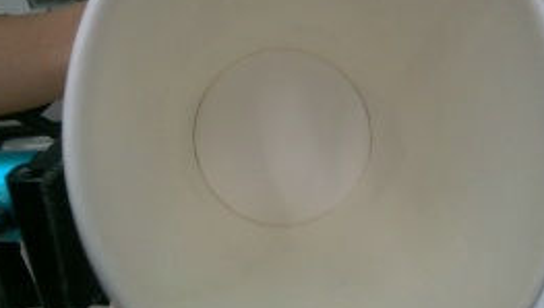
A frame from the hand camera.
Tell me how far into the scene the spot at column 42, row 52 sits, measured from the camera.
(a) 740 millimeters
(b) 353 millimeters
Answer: b
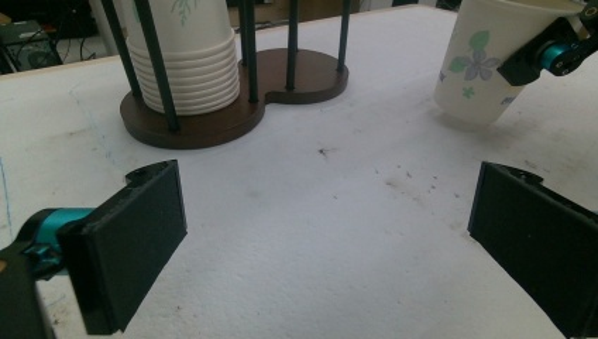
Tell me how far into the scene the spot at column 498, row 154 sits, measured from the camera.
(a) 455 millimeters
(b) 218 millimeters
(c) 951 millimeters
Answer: b
